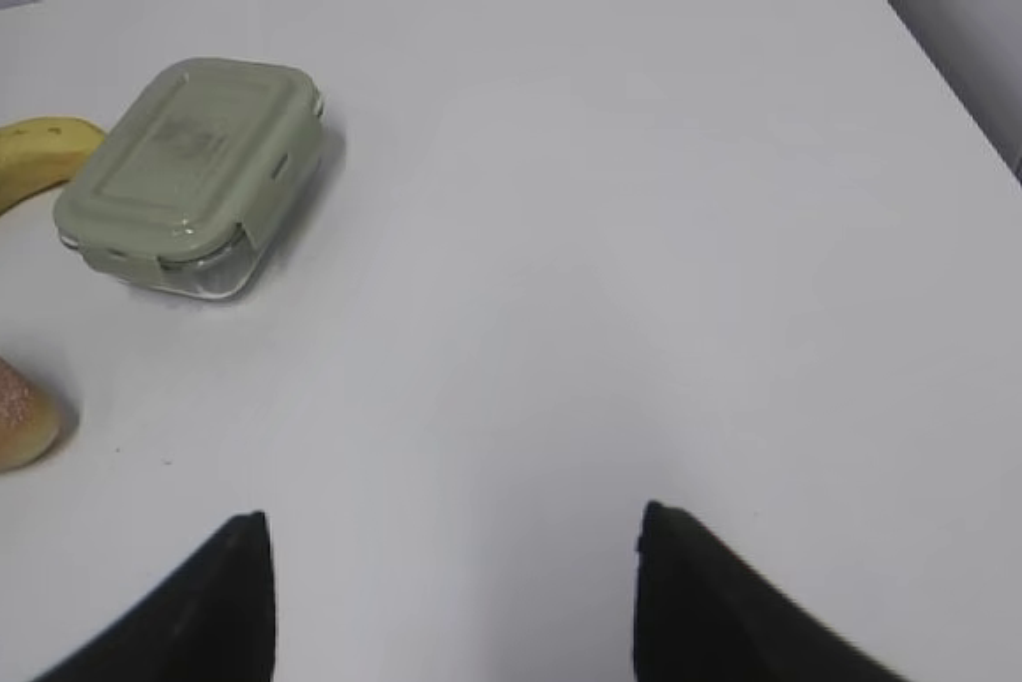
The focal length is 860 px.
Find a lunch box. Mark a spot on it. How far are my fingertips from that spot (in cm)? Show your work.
Where the fingertips would meet: at (452, 574), depth ≈ 12.1 cm
Lunch box: at (191, 172), depth ≈ 42.9 cm
Ahead = object depth - fingertip depth = 42.9 - 12.1 = 30.8 cm
Right of the fingertips ≈ -13.2 cm
Down from the fingertips ≈ -13.4 cm
Distance = √(ahead² + right² + down²) = √(30.8² + (-13.2)² + (-13.4)²) = 36.1 cm
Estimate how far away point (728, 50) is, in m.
0.521
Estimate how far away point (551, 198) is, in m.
0.471
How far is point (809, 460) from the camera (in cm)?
36.6
